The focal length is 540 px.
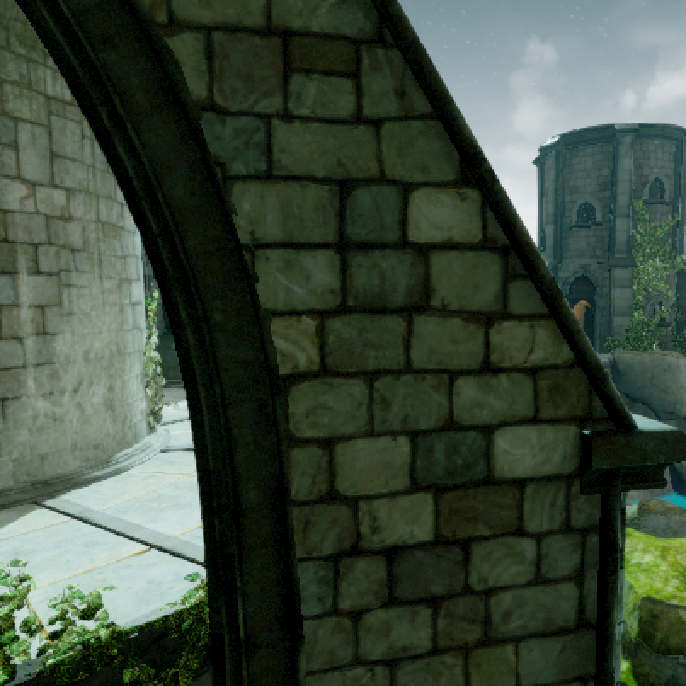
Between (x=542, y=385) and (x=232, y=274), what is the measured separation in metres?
1.62

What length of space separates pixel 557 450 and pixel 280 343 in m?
1.53

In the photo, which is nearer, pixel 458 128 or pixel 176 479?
pixel 458 128

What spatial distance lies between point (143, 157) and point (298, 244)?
2.42 ft

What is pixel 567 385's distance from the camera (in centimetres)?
272

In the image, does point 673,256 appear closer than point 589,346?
No

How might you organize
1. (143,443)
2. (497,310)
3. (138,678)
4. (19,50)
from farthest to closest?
(143,443) > (19,50) > (138,678) > (497,310)

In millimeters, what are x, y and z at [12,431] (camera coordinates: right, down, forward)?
(-4076, 1124, 7478)

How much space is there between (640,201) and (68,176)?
21.9 metres

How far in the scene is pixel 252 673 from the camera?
274 cm

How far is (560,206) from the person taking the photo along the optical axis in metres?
23.9

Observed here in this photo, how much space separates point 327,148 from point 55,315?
648 cm

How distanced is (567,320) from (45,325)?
7.10 metres

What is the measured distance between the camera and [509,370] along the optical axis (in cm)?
269

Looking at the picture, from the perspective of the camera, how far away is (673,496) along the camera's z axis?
1914 centimetres

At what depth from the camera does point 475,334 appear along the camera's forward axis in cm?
265

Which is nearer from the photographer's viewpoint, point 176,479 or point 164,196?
point 164,196

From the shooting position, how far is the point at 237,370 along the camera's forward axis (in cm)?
262

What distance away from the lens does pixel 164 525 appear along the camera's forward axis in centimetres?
640

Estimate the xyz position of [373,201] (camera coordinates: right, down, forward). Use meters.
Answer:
(0.16, -0.66, 2.55)

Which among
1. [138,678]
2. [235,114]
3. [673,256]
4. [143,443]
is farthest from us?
[673,256]

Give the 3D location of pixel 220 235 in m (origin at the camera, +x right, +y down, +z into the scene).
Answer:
(-0.53, -0.48, 2.57)

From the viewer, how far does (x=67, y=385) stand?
7.99 meters
